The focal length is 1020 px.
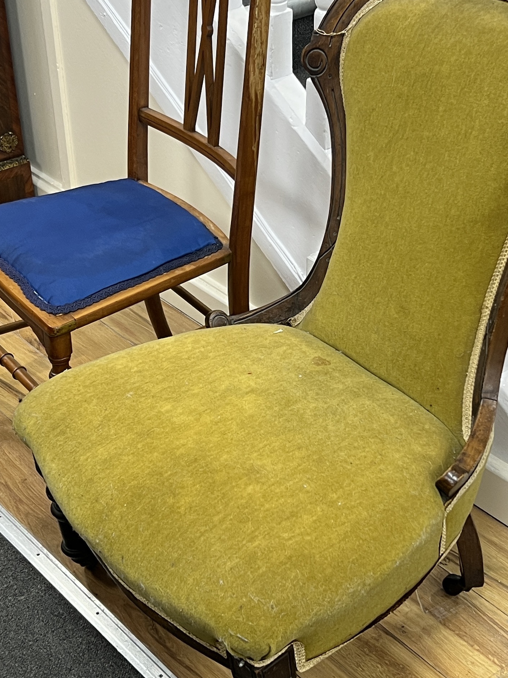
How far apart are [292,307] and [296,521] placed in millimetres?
537

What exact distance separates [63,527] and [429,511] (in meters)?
0.67

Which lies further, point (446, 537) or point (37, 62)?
point (37, 62)

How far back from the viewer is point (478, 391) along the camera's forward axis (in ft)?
4.89

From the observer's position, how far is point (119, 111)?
8.23 ft

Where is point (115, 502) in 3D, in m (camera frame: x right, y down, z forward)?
(-0.19, 0.22, 1.38)

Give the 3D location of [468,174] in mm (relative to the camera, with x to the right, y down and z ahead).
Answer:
(299, -229, 1414)

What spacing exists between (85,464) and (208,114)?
0.78m

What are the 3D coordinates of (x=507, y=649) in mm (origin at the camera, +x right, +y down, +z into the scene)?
(427, 521, 1716)

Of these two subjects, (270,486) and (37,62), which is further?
(37,62)

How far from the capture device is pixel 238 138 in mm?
2026

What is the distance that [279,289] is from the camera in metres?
2.29

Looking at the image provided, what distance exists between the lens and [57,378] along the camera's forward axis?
5.25ft

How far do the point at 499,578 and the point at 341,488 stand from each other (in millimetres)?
636

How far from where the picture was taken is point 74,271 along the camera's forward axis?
1.79 metres

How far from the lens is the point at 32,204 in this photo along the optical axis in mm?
1975

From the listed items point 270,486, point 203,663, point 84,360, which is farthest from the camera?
point 84,360

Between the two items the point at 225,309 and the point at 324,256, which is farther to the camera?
the point at 225,309

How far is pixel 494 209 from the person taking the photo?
139 centimetres

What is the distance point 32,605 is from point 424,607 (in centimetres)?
69

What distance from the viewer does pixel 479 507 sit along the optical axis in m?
2.01

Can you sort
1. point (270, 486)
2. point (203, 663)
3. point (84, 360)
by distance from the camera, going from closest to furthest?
1. point (270, 486)
2. point (203, 663)
3. point (84, 360)

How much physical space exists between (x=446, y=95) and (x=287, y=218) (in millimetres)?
728
